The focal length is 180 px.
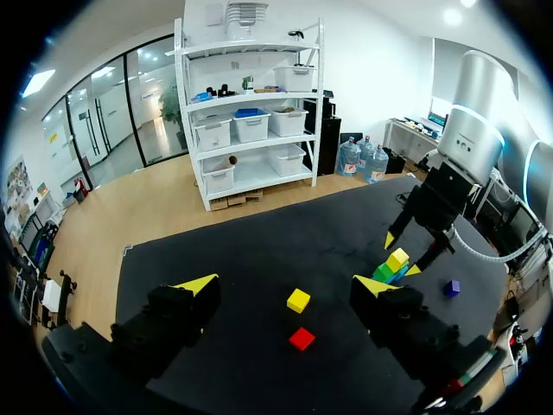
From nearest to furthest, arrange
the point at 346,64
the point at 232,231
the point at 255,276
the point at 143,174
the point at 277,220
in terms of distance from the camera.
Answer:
the point at 255,276 → the point at 232,231 → the point at 277,220 → the point at 346,64 → the point at 143,174

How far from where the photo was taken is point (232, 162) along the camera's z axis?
144.1cm

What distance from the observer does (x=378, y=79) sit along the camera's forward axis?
5.605 feet

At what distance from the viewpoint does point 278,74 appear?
4.034 ft

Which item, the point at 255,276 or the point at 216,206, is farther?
the point at 216,206

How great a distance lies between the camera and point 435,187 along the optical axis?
0.20m

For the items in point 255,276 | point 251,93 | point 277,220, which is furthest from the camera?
point 251,93

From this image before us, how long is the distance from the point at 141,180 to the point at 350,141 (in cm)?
308.1

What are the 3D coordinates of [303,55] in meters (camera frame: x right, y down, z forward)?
(0.198, -1.616, 1.369)

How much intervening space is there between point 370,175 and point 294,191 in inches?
37.38

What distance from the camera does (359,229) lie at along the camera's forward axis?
0.46m

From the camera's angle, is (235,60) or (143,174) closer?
(235,60)

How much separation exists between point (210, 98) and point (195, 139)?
357mm

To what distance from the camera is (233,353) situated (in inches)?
9.07

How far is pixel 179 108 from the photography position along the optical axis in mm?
2200

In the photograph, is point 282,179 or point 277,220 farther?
point 282,179

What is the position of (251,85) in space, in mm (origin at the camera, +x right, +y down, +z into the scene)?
(-264, -1014, 1192)

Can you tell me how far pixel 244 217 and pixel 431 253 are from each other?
1.460 ft

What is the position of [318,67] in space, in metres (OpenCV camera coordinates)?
(0.281, -1.202, 1.145)

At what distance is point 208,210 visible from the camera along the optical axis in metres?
1.65

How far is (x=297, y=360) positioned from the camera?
0.22 metres

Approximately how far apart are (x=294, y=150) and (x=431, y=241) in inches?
64.25

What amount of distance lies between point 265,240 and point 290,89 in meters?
1.32
